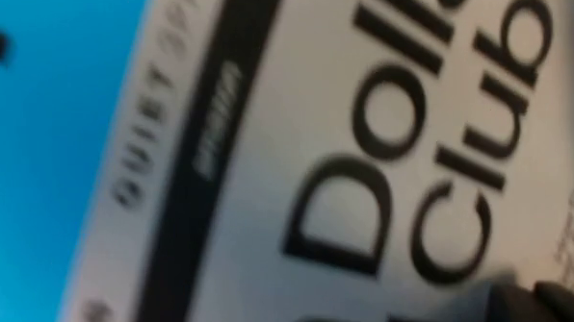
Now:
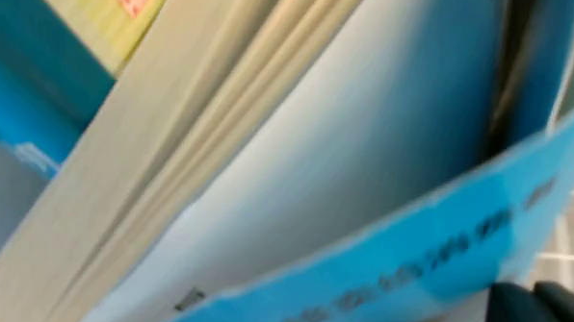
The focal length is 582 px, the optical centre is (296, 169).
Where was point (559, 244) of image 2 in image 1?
out of view
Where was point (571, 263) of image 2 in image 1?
out of view
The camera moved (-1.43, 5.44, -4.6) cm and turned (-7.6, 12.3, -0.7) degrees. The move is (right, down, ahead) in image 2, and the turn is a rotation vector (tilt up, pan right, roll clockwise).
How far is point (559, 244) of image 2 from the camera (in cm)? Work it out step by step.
In image 1: out of view, so can't triangulate
Depth ≈ 32.7 cm
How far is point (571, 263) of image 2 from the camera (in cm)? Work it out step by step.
In image 1: out of view, so can't triangulate
Depth ≈ 32.1 cm
